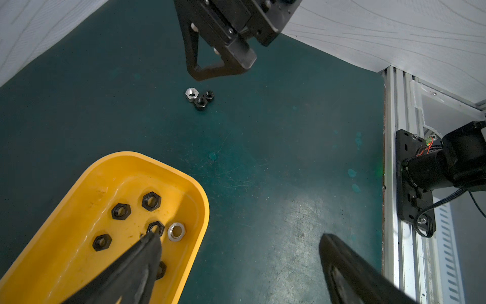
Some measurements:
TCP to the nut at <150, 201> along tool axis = 13.6 cm
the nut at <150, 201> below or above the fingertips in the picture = above
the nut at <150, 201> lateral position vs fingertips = left 13.7 cm
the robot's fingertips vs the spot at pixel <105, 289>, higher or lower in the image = higher
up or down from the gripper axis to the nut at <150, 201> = down
